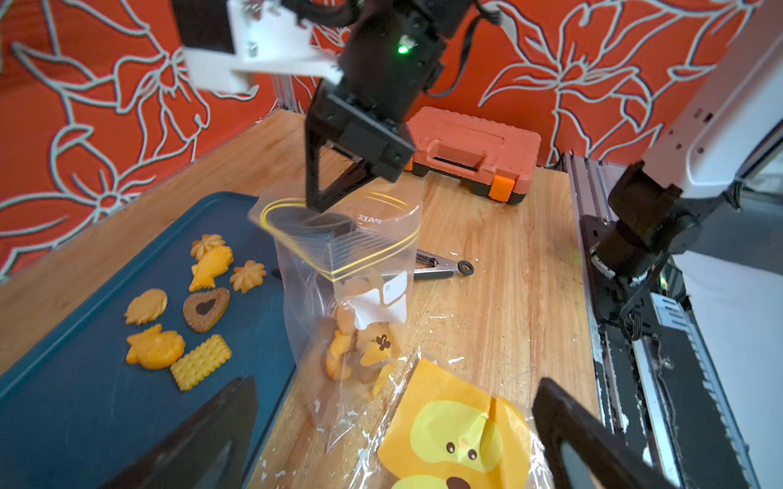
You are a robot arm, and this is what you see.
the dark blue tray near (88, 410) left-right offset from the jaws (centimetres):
28.6 to the left
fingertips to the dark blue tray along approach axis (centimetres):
9.7
